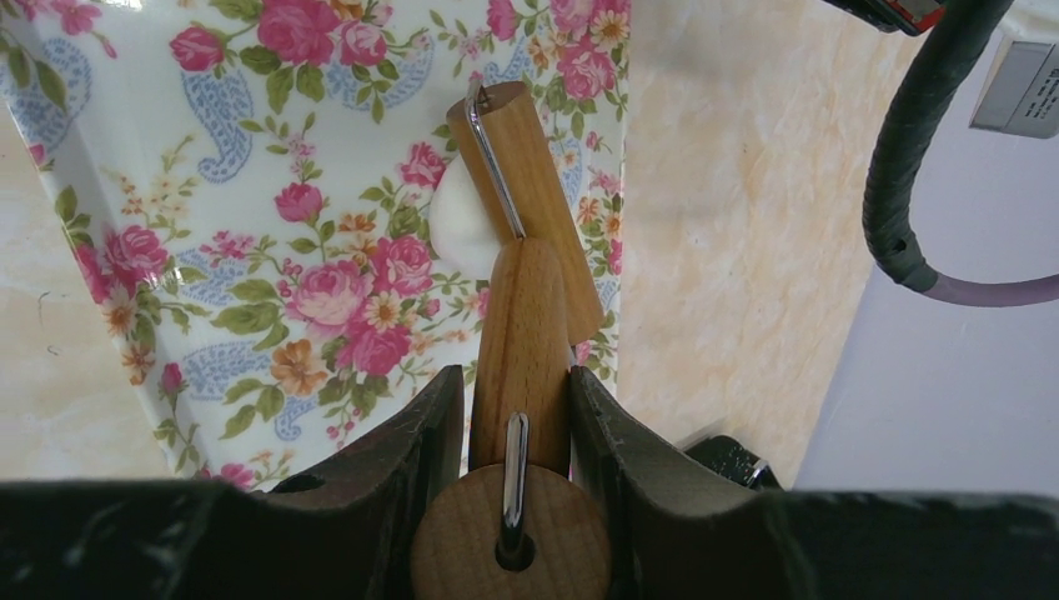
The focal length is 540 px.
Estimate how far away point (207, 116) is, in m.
0.168
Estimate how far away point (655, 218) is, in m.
0.314
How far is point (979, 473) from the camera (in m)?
0.484
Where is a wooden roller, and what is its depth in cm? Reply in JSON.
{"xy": [508, 113], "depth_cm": 17.2}
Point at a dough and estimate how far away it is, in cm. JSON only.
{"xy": [465, 240], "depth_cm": 22.8}
